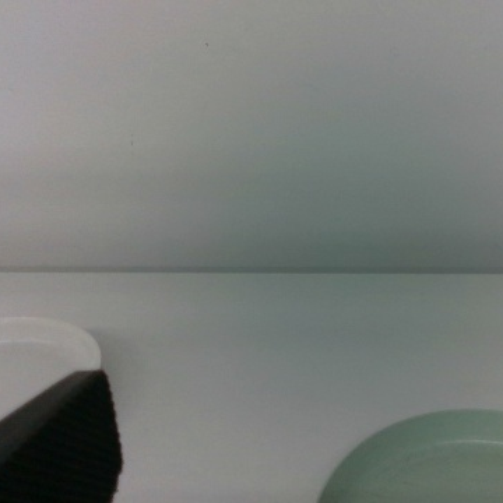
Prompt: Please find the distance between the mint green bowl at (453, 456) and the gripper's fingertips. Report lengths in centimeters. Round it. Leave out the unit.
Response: 30

